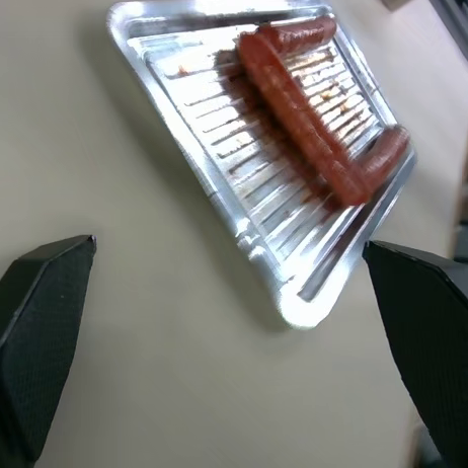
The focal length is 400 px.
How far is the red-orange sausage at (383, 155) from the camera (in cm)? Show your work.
True size ≈ 1.7 cm
Edges: (373, 147), (396, 165)
Size in the image = √((396 − 373)² + (165 − 147)²) = 29 px
Depth = focal length × true size ÷ size in the image = 400 × 1.7 ÷ 29 = 23.4 cm
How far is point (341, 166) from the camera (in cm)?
18.8
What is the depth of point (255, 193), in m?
0.17
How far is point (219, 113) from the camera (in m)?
0.17
